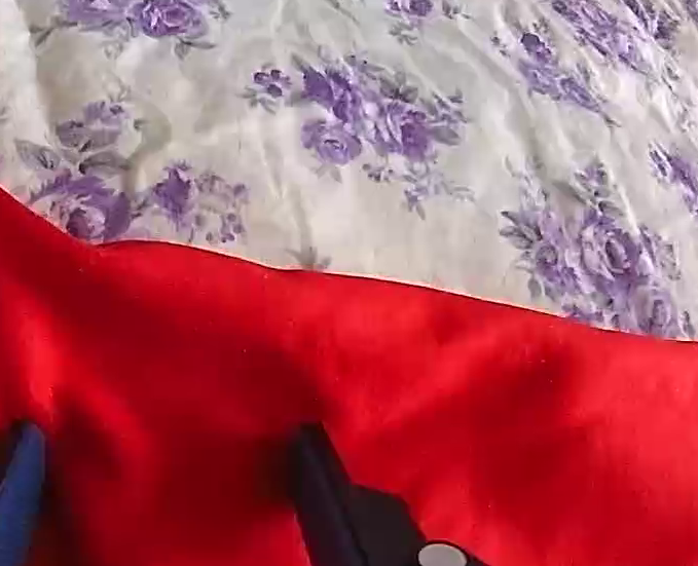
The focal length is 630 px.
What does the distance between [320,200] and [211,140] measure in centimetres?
3.1

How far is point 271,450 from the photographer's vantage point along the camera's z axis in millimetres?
113

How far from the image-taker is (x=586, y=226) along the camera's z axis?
19.5 centimetres

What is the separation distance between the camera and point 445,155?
0.183 m

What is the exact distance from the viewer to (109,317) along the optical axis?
10.7 centimetres

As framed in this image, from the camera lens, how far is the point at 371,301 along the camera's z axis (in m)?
0.125

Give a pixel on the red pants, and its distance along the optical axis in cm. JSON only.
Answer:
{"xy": [274, 391], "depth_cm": 11.4}

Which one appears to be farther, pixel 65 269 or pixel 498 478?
pixel 498 478

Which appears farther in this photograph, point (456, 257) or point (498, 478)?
point (456, 257)

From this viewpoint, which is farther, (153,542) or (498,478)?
(498,478)

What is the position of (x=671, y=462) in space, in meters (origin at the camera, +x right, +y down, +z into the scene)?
(0.091, 0.046, 0.152)

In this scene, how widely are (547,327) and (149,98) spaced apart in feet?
0.368

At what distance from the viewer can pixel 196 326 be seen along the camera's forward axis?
0.361 feet

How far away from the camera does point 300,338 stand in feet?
0.381

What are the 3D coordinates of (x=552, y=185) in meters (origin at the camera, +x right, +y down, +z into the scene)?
(0.068, -0.031, 0.198)

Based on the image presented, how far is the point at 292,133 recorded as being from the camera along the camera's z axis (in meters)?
0.162

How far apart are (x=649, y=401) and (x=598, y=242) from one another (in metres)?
0.058

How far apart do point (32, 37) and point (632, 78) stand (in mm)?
253
